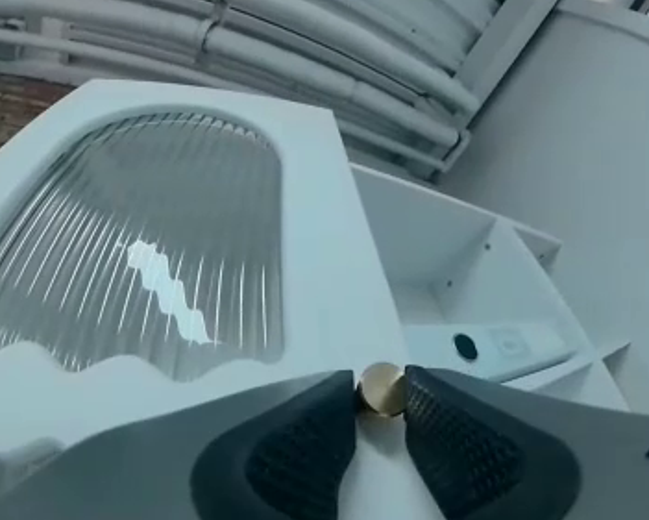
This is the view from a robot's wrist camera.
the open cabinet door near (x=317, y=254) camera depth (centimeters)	14.5
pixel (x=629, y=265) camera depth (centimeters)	51.8
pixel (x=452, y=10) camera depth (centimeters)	91.5
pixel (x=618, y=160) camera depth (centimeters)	54.5
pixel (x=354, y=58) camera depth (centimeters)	103.6
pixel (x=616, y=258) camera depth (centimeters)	55.8
